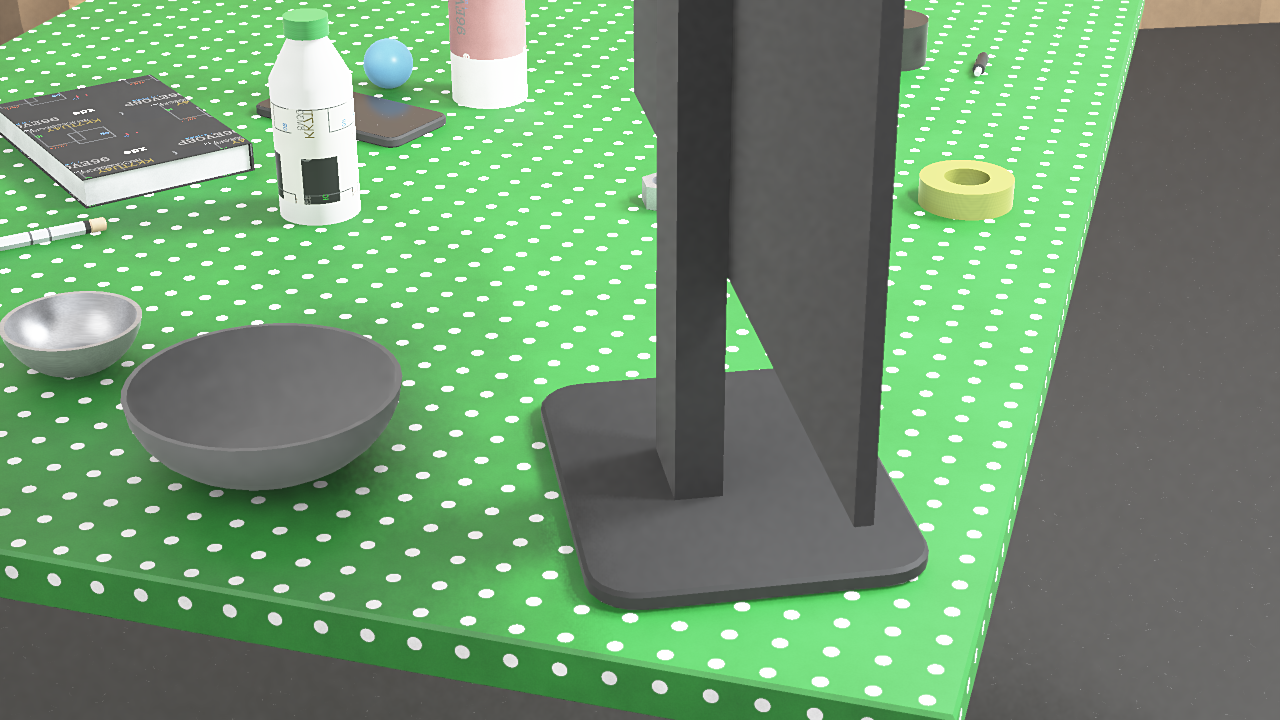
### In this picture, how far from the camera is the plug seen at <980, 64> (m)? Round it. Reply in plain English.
I'd say 1.6 metres.

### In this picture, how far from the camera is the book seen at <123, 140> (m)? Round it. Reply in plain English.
I'd say 1.4 metres.

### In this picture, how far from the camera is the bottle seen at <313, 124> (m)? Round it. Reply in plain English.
I'd say 1.3 metres.

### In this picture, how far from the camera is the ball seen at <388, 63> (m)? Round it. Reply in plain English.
I'd say 1.6 metres.

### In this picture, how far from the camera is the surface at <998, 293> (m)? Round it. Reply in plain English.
I'd say 1.3 metres.

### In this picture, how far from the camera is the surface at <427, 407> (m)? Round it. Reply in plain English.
I'd say 1.1 metres.

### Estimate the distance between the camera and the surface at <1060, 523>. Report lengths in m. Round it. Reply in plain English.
Around 2.8 metres.

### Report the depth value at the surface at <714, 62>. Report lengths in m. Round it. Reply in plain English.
That's 0.9 metres.

